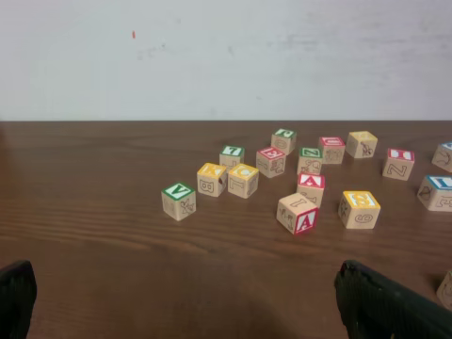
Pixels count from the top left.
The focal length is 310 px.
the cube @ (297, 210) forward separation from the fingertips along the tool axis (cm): 20.0
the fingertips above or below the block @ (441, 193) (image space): below
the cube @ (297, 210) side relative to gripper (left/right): right
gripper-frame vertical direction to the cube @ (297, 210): down
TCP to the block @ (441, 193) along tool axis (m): 0.221
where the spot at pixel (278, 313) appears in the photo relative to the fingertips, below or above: below
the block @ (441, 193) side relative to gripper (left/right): right
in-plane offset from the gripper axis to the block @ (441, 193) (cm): 28.8 right and 10.0 down
